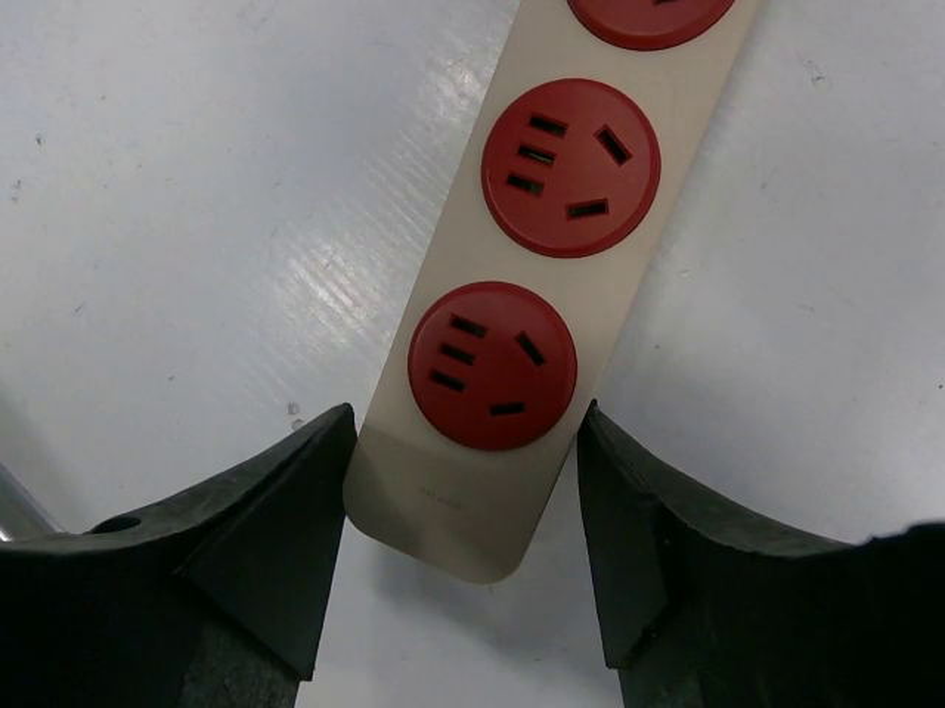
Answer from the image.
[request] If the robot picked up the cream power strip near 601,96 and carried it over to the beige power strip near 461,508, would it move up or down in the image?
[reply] down
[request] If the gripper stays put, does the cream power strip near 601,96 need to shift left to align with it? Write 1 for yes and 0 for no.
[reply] 1
